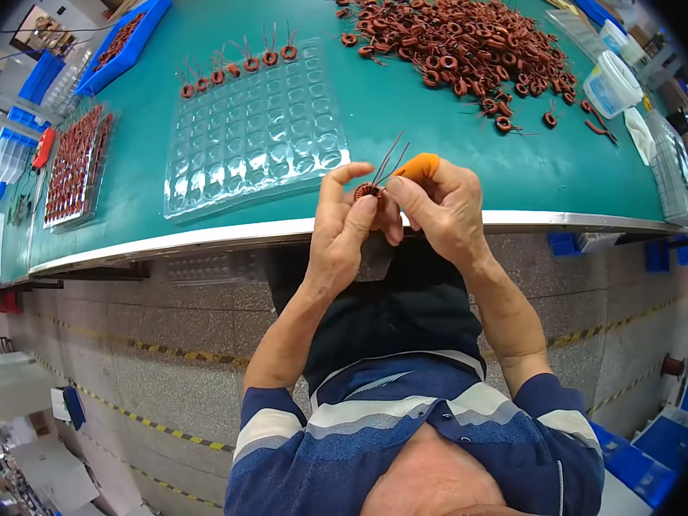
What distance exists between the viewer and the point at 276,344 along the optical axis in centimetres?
30.4

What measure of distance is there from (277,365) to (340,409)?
99 mm

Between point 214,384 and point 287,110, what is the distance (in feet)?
3.900

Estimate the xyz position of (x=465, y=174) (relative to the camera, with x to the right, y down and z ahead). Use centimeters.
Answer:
(10.0, -6.9, 19.3)

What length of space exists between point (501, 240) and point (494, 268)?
94.0cm

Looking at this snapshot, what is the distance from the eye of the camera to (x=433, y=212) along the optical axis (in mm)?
201

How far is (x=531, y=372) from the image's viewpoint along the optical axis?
0.258m

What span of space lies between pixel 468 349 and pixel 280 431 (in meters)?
0.377

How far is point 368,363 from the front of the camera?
0.394m

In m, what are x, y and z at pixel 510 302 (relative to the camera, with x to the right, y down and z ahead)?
(0.192, 0.050, 0.259)

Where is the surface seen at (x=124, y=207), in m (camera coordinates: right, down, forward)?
(-0.409, -0.100, 0.362)

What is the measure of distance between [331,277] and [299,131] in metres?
0.220

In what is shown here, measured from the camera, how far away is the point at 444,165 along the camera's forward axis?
0.196 m

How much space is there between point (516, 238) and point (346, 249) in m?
1.094

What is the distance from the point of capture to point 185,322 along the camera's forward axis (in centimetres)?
106.0

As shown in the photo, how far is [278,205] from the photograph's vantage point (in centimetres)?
34.4

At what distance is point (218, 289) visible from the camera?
3.512 feet

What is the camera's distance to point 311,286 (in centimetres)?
26.3
